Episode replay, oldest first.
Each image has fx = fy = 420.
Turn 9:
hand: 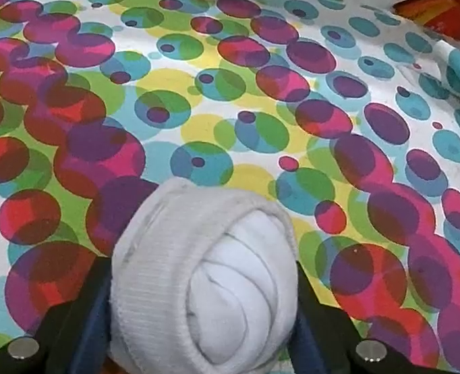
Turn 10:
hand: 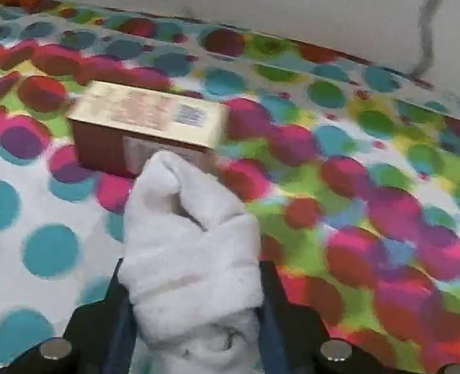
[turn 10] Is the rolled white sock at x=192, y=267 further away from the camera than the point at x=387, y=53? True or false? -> false
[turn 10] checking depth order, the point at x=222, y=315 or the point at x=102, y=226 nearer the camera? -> the point at x=222, y=315
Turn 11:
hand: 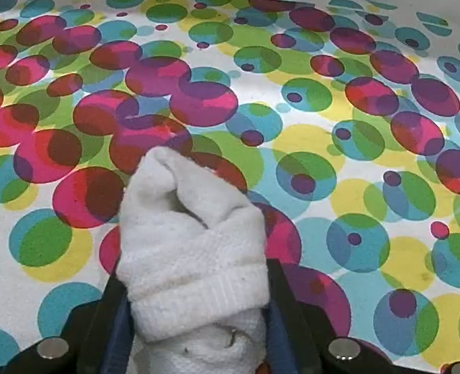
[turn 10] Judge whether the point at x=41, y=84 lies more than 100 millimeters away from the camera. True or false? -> true
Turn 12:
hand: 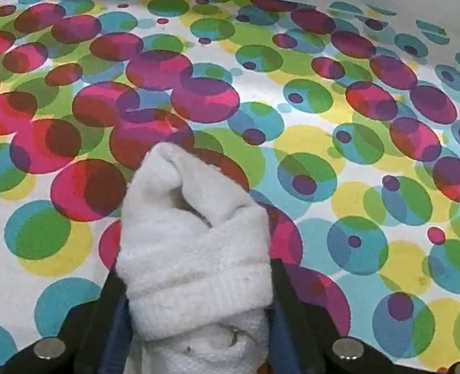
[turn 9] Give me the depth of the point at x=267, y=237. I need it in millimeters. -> approx. 100 millimeters
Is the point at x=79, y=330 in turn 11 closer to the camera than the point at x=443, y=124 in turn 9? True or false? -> true
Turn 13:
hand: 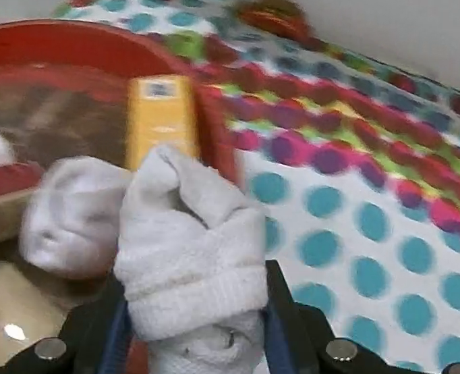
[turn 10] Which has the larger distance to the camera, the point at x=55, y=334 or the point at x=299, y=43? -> the point at x=299, y=43
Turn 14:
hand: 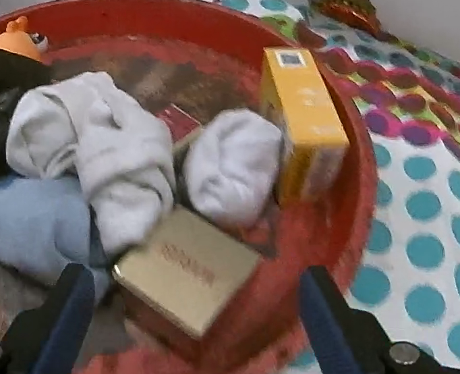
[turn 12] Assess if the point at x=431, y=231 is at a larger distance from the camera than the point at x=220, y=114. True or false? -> false
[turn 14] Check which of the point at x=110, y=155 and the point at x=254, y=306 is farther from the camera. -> the point at x=254, y=306
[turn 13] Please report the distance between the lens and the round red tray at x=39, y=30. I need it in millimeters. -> approx. 297 millimeters
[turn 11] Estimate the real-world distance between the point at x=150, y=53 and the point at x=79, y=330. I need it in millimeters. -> approx. 159 millimeters
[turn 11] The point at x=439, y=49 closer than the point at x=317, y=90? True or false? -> false
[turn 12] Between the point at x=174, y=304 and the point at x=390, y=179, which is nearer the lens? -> the point at x=174, y=304
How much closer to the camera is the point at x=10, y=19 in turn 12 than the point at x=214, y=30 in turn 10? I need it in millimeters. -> 52 millimeters
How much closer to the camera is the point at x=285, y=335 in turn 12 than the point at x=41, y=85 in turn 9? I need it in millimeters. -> 85 millimeters
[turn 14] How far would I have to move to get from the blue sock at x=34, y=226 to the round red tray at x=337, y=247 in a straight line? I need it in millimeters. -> approx. 142 millimeters
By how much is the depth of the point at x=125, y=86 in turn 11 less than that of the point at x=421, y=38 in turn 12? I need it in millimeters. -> 55 millimeters
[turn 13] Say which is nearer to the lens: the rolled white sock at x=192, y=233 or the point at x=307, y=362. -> the point at x=307, y=362
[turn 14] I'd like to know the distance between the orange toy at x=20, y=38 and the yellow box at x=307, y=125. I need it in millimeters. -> approx. 201 millimeters
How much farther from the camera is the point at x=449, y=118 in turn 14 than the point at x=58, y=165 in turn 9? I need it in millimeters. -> 160 millimeters
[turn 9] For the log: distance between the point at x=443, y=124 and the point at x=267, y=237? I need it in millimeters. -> approx. 167 millimeters
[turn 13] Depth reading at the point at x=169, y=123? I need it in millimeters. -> approx. 208 millimeters
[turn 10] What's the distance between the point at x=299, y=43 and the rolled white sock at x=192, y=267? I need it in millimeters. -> approx. 209 millimeters
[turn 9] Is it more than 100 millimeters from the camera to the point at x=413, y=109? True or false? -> true
